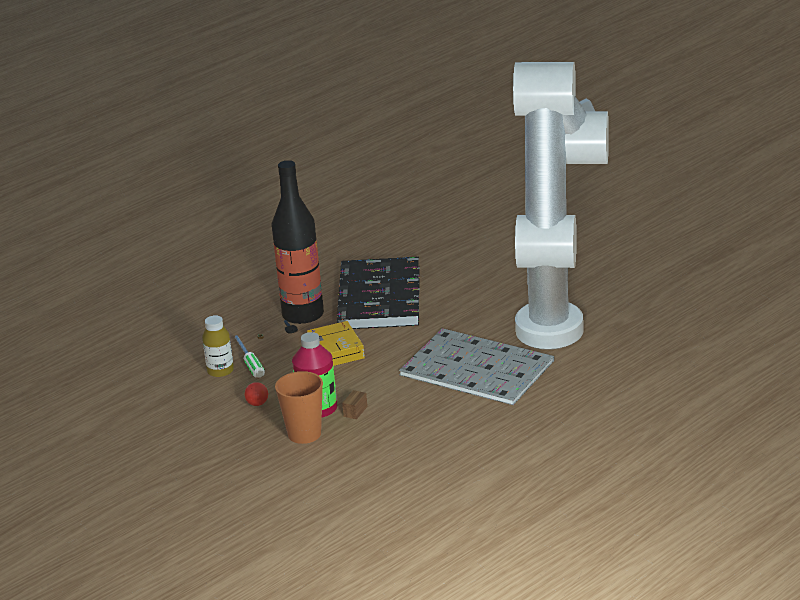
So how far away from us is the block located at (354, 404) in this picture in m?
3.36 m

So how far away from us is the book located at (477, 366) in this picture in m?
3.47 m

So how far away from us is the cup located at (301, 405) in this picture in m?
3.28 m

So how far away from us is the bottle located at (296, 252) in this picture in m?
3.57 m

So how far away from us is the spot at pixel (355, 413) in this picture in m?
3.37 m

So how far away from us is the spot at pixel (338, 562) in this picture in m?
3.05 m

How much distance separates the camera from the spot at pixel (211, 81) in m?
4.58 m

